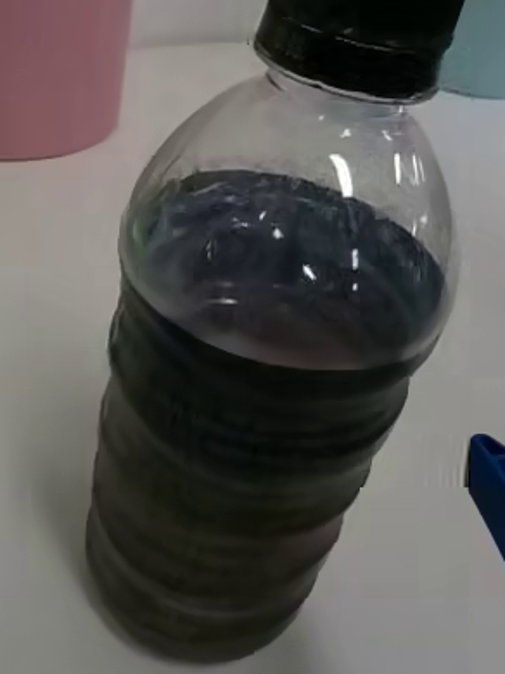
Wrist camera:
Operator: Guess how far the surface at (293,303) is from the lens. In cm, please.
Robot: about 11.4 centimetres
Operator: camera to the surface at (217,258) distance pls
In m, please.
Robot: about 0.114 metres
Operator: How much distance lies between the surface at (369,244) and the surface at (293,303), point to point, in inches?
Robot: about 0.6 inches
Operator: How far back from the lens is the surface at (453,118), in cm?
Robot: about 54.5 centimetres
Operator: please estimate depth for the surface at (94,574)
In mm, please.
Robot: about 200 millimetres
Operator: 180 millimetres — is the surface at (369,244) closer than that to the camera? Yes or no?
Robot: yes
